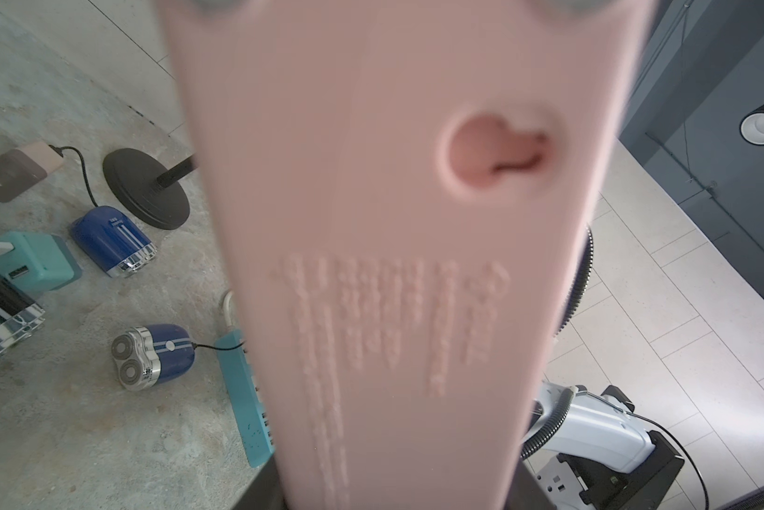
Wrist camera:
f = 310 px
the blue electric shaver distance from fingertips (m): 0.31
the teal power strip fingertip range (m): 0.36
